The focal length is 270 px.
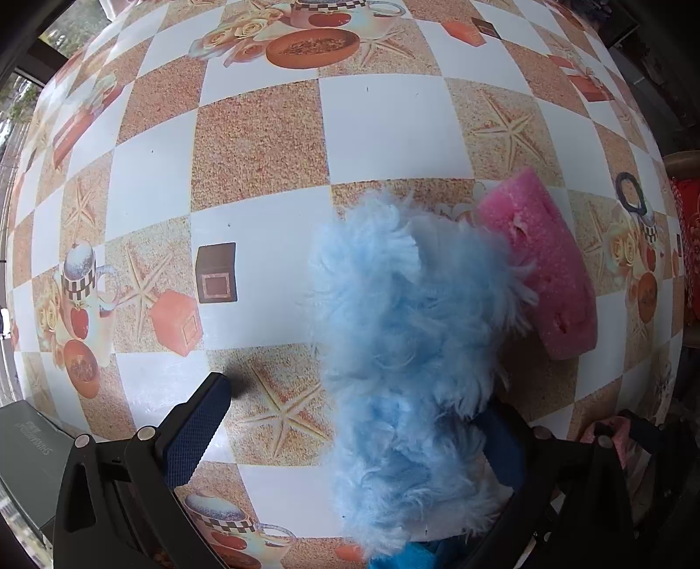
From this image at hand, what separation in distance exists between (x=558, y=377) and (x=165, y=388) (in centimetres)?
20.8

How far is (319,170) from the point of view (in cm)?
10.3

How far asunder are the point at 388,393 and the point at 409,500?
42 mm

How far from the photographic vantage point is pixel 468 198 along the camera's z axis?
0.339 feet

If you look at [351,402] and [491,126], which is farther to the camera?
[491,126]

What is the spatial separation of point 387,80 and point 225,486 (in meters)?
0.230

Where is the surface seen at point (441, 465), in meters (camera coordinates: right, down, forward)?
(0.032, 0.055, 0.072)

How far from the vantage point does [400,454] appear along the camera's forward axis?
0.248 ft

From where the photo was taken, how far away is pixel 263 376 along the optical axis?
10.8cm

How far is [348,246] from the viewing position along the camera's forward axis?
7.4 centimetres

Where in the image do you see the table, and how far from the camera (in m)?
[263, 145], 0.102 m

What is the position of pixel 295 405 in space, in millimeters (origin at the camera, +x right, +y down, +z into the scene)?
(-21, 46, 109)

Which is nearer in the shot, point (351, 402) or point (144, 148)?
point (351, 402)

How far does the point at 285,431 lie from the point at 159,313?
0.081m

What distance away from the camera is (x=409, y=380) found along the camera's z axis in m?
0.074

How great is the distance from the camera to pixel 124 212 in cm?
10.4

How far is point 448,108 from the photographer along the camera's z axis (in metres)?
0.100

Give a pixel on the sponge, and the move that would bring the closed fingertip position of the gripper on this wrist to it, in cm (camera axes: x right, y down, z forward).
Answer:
(543,263), offset (6.3, -4.6, -6.4)

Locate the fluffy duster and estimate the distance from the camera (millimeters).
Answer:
[407,342], 71 millimeters
